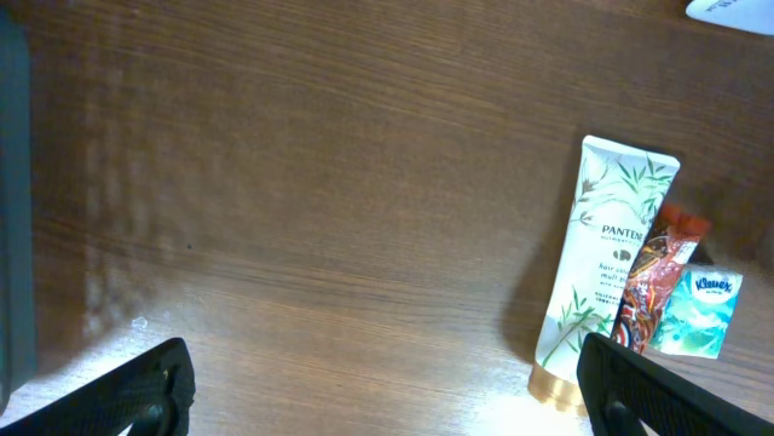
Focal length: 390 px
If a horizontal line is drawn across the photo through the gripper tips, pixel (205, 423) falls below it.
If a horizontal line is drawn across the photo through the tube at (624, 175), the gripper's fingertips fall below it.
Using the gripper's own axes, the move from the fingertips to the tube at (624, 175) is 17.9 cm to the right, 2.8 cm down and 21.1 cm forward.
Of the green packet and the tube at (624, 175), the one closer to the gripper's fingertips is the tube.
